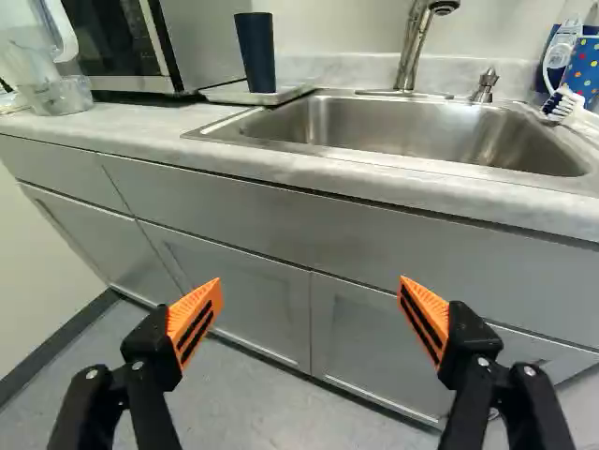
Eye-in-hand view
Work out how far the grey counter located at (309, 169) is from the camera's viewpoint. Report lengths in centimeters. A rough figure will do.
28

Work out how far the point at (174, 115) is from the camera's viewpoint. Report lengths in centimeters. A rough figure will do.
48

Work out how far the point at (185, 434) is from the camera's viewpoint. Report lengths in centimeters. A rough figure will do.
72

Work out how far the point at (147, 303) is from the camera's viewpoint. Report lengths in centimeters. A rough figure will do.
99

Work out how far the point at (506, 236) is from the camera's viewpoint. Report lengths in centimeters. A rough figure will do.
26

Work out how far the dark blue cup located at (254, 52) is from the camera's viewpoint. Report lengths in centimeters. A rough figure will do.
52

